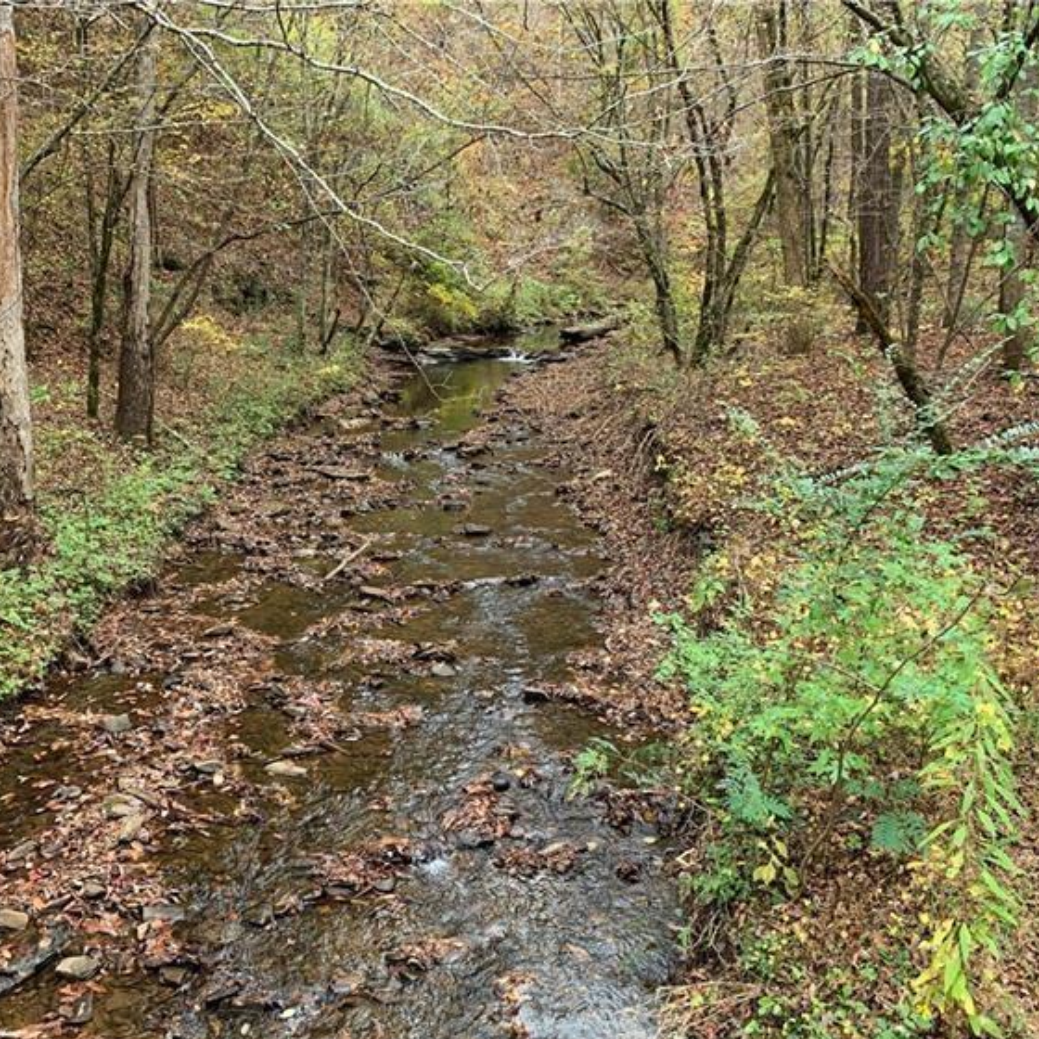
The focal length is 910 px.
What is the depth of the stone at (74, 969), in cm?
526.2
